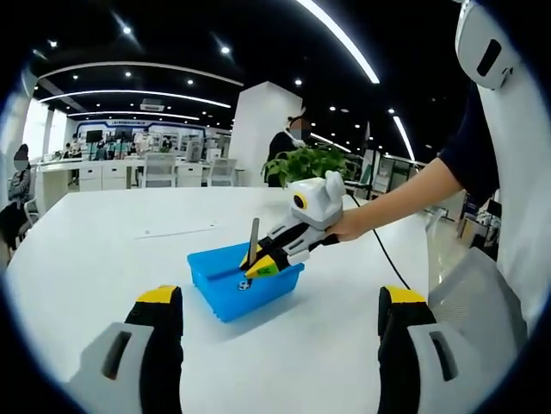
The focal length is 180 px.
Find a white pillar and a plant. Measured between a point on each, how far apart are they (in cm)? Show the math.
White pillar: at (264, 105), depth ≈ 305.5 cm
Plant: at (303, 163), depth ≈ 76.6 cm
Gap across the image ≈ 177.3 cm
Depth gap = 305.5 - 76.6 = 228.9 cm
Total distance = √(gap across the image² + depth gap²) = √(177.3² + 228.9²) = 289.5 cm
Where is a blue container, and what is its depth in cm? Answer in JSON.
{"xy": [217, 275], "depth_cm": 30.1}
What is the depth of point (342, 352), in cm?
17.3
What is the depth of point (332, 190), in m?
0.244
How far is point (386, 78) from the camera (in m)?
2.160
